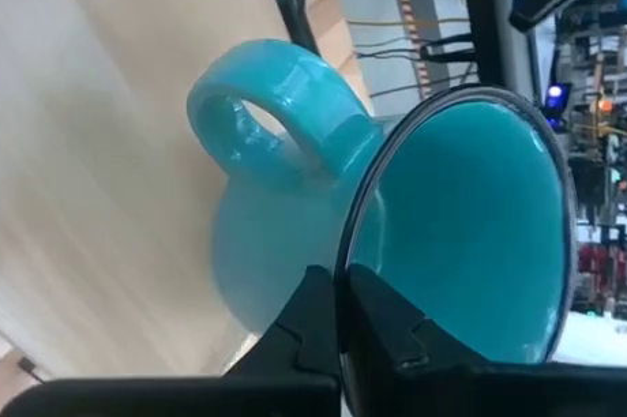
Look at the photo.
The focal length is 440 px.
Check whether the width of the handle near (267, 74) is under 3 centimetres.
No.
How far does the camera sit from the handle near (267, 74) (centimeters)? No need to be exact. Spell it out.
Twelve centimetres.
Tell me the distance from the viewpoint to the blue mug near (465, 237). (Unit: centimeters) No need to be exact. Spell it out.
Seventeen centimetres.
